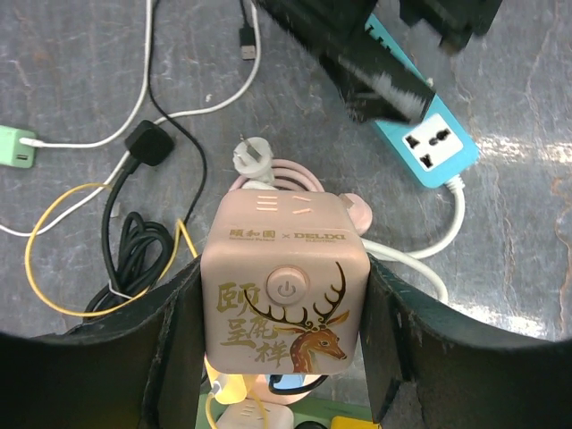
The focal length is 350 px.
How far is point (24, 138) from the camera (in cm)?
36.7
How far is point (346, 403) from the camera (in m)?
0.317
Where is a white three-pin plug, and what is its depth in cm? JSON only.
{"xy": [254, 156], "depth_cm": 28.6}
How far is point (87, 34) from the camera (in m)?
0.371
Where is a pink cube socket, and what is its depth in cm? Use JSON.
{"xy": [284, 295], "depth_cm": 11.3}
